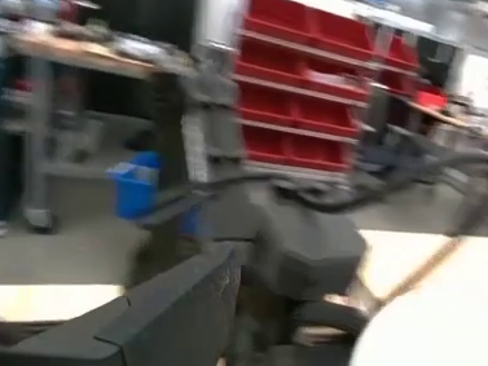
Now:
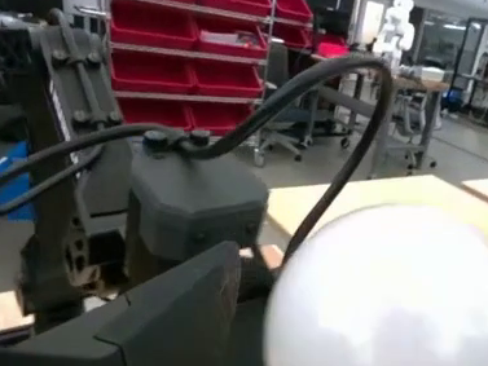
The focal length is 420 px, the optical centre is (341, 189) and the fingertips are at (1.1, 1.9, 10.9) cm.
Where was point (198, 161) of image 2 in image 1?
[317, 212]
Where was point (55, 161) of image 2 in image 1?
[189, 187]
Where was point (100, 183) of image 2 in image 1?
[225, 213]
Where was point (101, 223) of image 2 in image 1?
[217, 246]
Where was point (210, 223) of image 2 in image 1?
[324, 271]
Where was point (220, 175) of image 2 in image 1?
[336, 229]
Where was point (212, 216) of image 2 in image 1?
[326, 265]
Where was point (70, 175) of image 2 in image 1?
[198, 201]
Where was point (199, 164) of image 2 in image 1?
[318, 216]
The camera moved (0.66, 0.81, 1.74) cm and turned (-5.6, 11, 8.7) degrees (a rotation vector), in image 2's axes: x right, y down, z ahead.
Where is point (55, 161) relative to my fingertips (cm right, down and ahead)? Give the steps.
Match in image 1: (189, 187)
Lens distortion: small, but the shift is too small to rely on once the turn is undone
Depth by eye ≈ 25.7 cm
Right of the camera ≈ -17.8 cm
Down from the camera ≈ -1.8 cm
Offset = (right, down, depth) - fingertips = (-17.8, -1.8, 25.7) - (1.1, 1.9, 10.9) = (-18.9, -3.7, 14.8) cm
Between the fingers? no
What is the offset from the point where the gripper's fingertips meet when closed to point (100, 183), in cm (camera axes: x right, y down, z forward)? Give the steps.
Match in image 1: (225, 213)
Lens distortion: small, but the shift is too small to rely on once the turn is undone
Depth by eye ≈ 25.2 cm
Right of the camera = (x - centre x) · depth / focal length = (100 - 341) · 25.2 / 420 = -14.5 cm
Down from the camera = (y - centre y) · depth / focal length = (183 - 189) · 25.2 / 420 = -0.4 cm
Offset = (right, down, depth) - fingertips = (-14.5, -0.4, 25.2) - (1.1, 1.9, 10.9) = (-15.6, -2.3, 14.3) cm
Between the fingers? no
